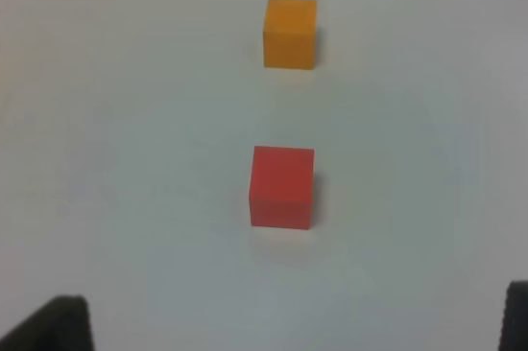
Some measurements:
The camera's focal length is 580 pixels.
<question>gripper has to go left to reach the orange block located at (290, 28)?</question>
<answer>no</answer>
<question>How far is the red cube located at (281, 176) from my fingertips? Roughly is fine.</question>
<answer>25cm</answer>
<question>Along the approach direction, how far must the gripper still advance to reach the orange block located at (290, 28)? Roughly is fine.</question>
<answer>36cm</answer>
